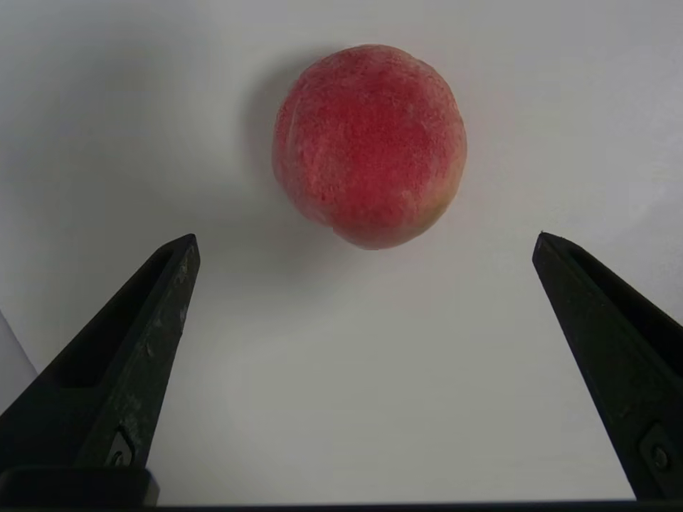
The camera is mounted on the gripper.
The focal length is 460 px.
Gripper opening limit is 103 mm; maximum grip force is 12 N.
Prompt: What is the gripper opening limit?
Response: 103 mm

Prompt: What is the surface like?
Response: It is a plain, smooth, whitish surface.

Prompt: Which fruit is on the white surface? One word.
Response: Peach

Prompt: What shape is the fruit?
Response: Round, nearly spherical

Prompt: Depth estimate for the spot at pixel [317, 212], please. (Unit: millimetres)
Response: 160 millimeters

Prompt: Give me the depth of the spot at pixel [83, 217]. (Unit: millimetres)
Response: 253 millimeters

